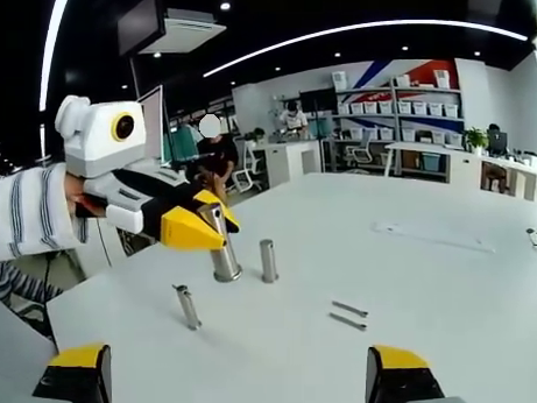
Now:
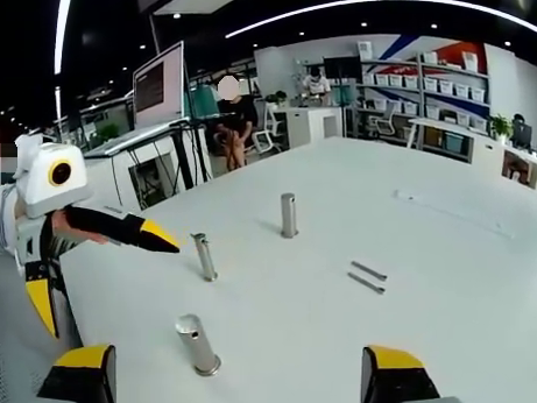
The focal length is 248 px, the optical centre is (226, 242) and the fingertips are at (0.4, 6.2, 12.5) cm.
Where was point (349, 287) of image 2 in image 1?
[332, 327]
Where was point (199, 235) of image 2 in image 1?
[181, 287]
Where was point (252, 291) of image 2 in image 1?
[236, 339]
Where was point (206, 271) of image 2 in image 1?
[190, 321]
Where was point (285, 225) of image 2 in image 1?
[266, 270]
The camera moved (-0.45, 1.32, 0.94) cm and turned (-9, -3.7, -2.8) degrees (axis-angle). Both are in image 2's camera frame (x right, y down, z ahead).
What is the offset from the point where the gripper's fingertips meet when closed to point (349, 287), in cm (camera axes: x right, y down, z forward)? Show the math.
Match in image 1: (332, 327)
Lens distortion: too large to triangulate
Estimated depth ≈ 25.6 cm
Right of the camera ≈ 14.0 cm
Down from the camera ≈ 5.2 cm
Offset = (right, down, depth) - fingertips = (14.0, 5.2, 25.6) - (0.4, 6.2, 12.5) = (13.6, -1.0, 13.1) cm
Would the fingertips close on that exact spot? no
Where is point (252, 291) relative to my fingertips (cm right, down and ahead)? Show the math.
Match in image 1: (236, 339)
Lens distortion: small
Without the rotation = (236, 339) rotated by (9, 3.7, 2.8) degrees = (248, 297)
Parallax in y = 297 - 291 = 6 px, too small to triangulate
Estimated depth ≈ 28.3 cm
Right of the camera ≈ 2.9 cm
Down from the camera ≈ 5.8 cm
Offset = (right, down, depth) - fingertips = (2.9, 5.8, 28.3) - (0.4, 6.2, 12.5) = (2.5, -0.4, 15.8) cm
Would the fingertips close on that exact spot? no
